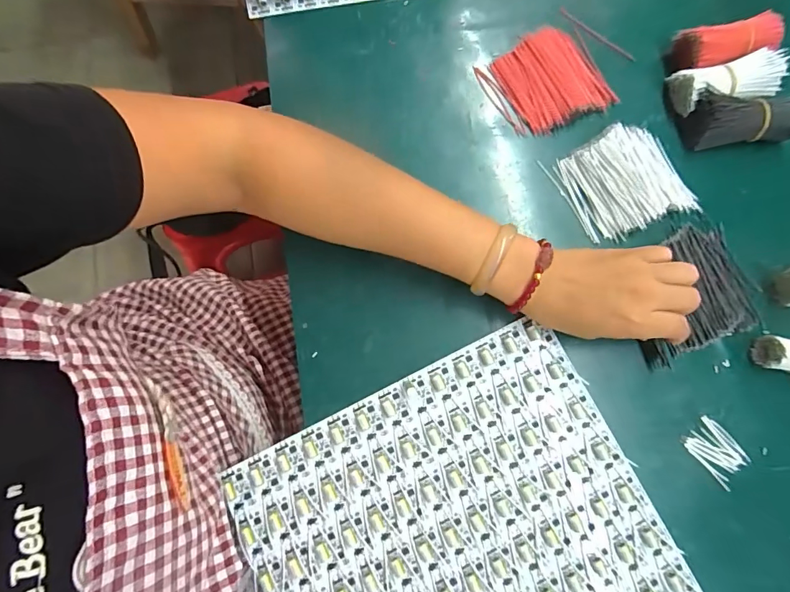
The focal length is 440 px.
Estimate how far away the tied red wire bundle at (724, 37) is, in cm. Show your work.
Endpoints: (667, 55), (784, 27)
Real span ≈ 11.2 cm
Span in pixels = √((784 - 667)² + (55 - 27)²) = 120 px
Depth = focal length · real span / span in pixels = 440 · 11.2 / 120 = 41.1 cm
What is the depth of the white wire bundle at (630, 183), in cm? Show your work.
Endpoints: (574, 213), (671, 162)
Real span ≈ 9.7 cm
Span in pixels = √((671 - 574)² + (213 - 162)²) = 110 px
Depth = focal length · real span / span in pixels = 440 · 9.7 / 110 = 38.8 cm
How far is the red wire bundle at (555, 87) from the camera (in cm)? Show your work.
Endpoints: (497, 110), (589, 55)
Real span ≈ 9.9 cm
Span in pixels = √((589 - 497)² + (110 - 55)²) = 107 px
Depth = focal length · real span / span in pixels = 440 · 9.9 / 107 = 40.7 cm
